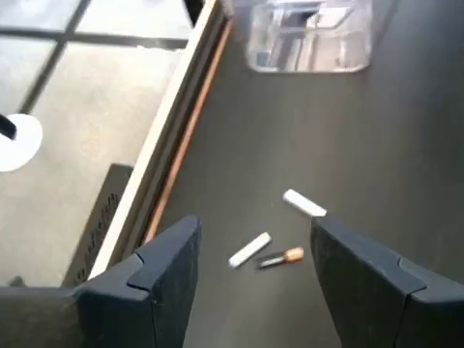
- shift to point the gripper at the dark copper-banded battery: right by 4.8 centimeters and down by 11.6 centimeters
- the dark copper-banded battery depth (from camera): 29.5 centimeters
